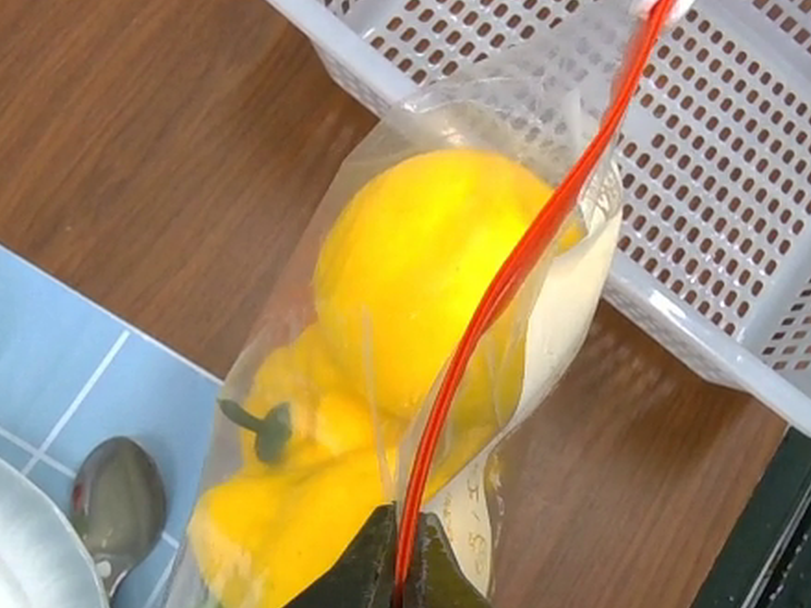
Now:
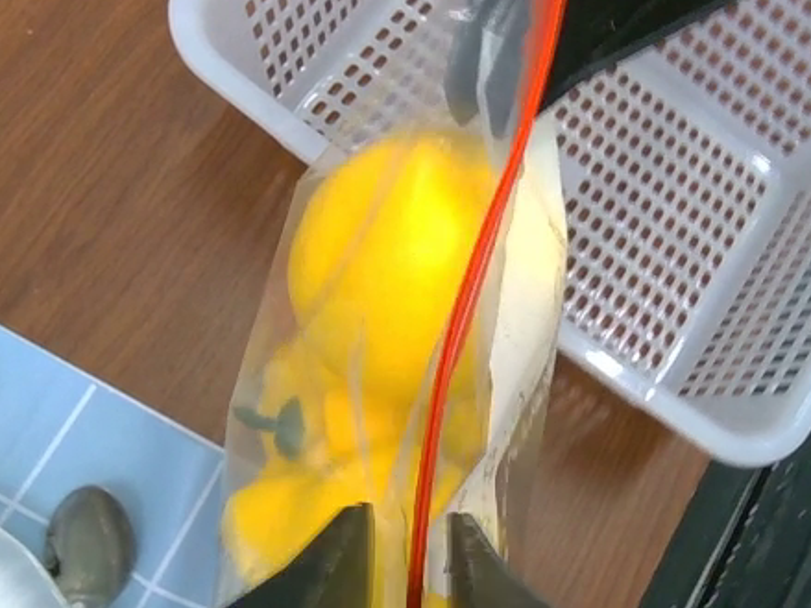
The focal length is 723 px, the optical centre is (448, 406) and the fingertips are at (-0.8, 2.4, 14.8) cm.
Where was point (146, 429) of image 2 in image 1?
[181, 381]
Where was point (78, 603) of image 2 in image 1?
[104, 562]
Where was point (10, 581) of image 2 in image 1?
[33, 534]
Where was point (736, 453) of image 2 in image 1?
out of view
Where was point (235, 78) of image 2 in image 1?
out of view
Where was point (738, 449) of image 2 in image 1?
out of view
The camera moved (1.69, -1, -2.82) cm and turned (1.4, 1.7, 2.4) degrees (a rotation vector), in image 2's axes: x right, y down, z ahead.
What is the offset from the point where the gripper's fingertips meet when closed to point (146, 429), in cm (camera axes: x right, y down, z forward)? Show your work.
Same point in image 1: (181, 381)
Lens distortion: small
Corrected for the turn = (181, 381) rotated by (-1.4, -1.7, -2.4) degrees = (156, 410)
Shift in y = 410 - 429 = -19 px
Pixels from centre = 410 - 406 = 4 px
Depth = (focal length × move down - pixels from centre × move ahead) / shift = (723 × (-1) - 4 × (-2.82)) / (-19) = (-723 - (-11.28)) / (-19) = -711.72 / (-19) = 37.5 cm
Right of the camera = (x - centre x) × depth / focal length = (146 - 448) × 37.5 / 723 = -15.7 cm
Down from the camera = (y - centre y) × depth / focal length = (429 - 406) × 37.5 / 723 = 1.2 cm
Offset = (right, down, depth) - fingertips = (-15.7, 1.2, 37.5) - (-0.8, 2.4, 14.8) = (-14.9, -1.2, 22.7) cm
If I closed now, would that point be between the fingertips? no
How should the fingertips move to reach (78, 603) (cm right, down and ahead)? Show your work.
Same point in image 1: (104, 562)
Lens distortion: small
Corrected for the turn = (104, 562) rotated by (-1.4, -1.7, -2.4) degrees = (83, 598)
Shift in x = 83 - 78 = 5 px, too small to triangulate
Estimated depth ≈ 34.1 cm
Right of the camera ≈ -17.6 cm
Down from the camera ≈ 9.4 cm
Offset = (right, down, depth) - fingertips = (-17.6, 9.4, 34.1) - (-0.8, 2.4, 14.8) = (-16.8, 7.0, 19.3) cm
If I closed now, would that point be between the fingertips? no
